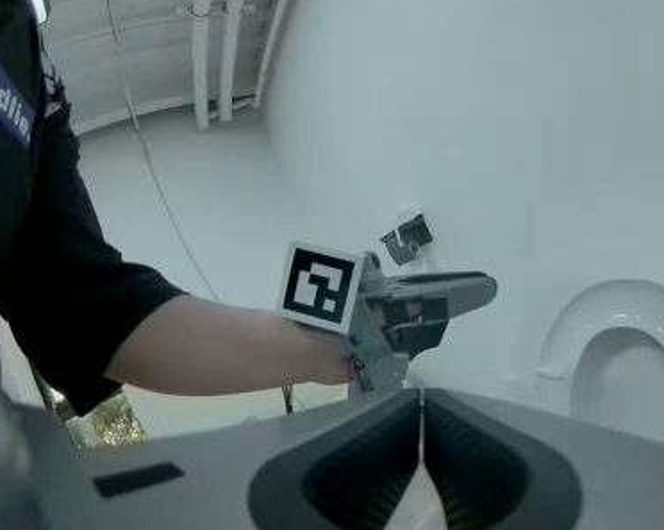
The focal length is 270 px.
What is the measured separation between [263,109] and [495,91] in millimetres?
1883

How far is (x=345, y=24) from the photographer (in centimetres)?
89.0

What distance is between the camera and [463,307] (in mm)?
218

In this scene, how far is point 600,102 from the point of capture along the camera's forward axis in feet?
1.021

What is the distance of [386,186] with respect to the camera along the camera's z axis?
3.358 feet

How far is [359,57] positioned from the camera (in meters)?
0.896

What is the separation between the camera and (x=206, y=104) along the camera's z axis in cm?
173.5

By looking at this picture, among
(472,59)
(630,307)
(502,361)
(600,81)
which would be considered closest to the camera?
(630,307)

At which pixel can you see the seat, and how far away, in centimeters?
[634, 300], 21.1 centimeters

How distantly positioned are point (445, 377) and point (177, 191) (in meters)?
2.008

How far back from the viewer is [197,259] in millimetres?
1763

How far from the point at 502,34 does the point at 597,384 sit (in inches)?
30.83

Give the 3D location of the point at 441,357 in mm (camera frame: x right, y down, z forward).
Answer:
(474, 428, 1109)

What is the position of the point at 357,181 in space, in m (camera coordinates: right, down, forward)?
(0.105, -0.376, 1.184)

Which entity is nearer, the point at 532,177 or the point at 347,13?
the point at 532,177

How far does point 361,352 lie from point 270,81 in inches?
79.91

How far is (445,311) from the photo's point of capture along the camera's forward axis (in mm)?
220

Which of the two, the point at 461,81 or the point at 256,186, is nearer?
the point at 461,81
